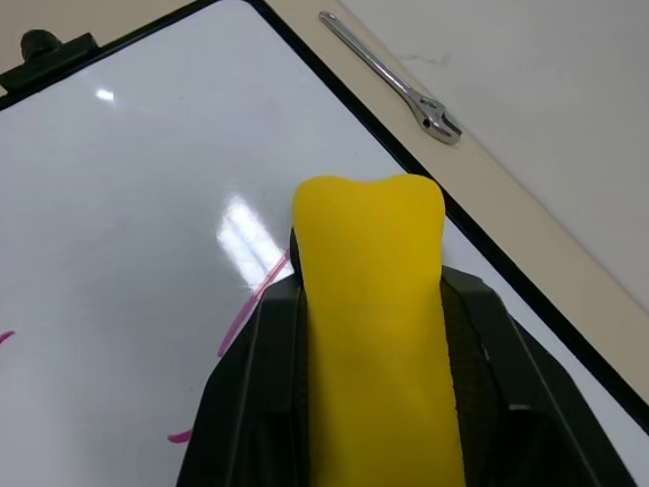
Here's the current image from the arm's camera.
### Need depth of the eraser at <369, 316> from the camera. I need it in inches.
3.4

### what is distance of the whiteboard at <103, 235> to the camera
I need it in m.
0.121

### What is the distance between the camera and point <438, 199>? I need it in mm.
99

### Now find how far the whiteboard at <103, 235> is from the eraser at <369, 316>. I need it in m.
0.079

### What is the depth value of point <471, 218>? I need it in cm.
13.0

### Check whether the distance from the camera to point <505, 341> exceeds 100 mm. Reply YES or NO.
NO.

